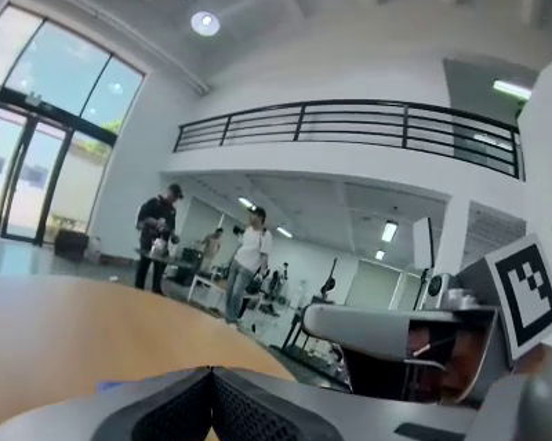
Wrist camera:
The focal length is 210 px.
Question: Is the point at 155,258 more in the foreground than the point at 213,221?
Answer: yes

Question: what depth is the point at 254,172 at
Answer: 3.36 m

Question: Camera distance of the point at 199,192?
Answer: 5.38 m

Question: Between the point at 131,130 and the point at 97,234, what's the distance?
Answer: 2.34 m

Question: Quick one: depth of the point at 75,228?
Answer: 2.90 m

